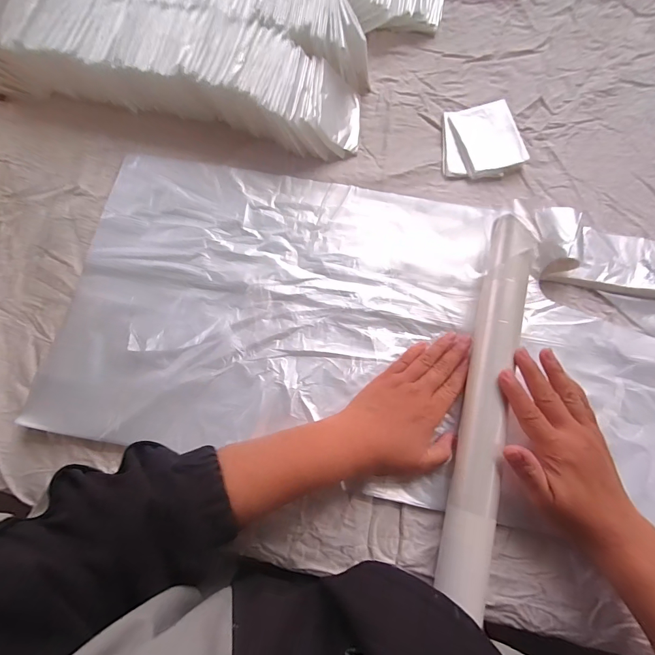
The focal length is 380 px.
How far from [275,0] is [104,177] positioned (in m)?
0.267

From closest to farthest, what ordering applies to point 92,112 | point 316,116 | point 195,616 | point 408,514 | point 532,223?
point 195,616, point 408,514, point 532,223, point 316,116, point 92,112

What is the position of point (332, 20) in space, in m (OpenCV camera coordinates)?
(0.006, -0.328, 0.423)

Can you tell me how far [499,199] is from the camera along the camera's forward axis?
1.382 ft

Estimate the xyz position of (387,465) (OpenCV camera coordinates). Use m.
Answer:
(0.050, 0.115, 0.307)

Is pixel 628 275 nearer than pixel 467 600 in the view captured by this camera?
No

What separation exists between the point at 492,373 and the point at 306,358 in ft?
0.559

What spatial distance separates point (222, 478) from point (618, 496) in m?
0.303

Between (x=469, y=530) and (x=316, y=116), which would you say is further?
(x=316, y=116)

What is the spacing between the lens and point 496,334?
0.340 m

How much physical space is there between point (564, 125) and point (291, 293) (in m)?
0.374

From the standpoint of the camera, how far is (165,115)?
1.500 ft

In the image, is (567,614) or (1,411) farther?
(1,411)

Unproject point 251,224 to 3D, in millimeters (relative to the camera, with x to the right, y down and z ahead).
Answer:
(-80, -108, 411)

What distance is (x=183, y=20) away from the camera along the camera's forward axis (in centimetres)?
42.0

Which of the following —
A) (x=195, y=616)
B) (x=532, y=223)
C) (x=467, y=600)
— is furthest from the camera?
(x=532, y=223)

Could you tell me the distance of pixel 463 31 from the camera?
493 mm

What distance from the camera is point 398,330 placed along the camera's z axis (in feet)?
1.231

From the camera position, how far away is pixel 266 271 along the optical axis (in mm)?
393

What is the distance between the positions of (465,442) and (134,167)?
17.47 inches

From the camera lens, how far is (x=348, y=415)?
1.048 ft

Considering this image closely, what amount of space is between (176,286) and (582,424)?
390 mm

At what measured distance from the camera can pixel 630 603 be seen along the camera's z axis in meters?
0.258
